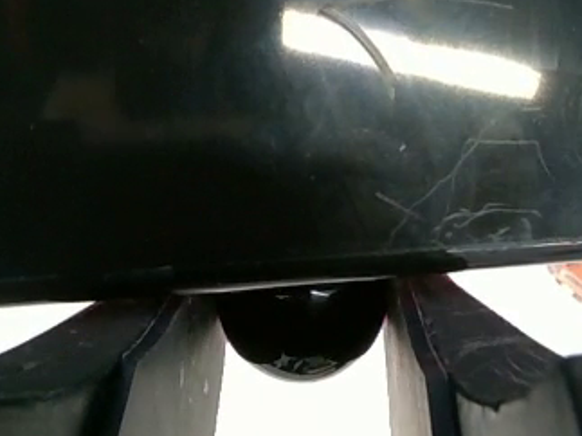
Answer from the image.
- shallower of the point at (411,361) and the point at (359,404): the point at (411,361)
- shallower of the point at (530,298) and the point at (379,72): the point at (379,72)
- the point at (545,107) distance from viewpoint: 3.7 inches
- the point at (539,139) distance from viewpoint: 3.8 inches
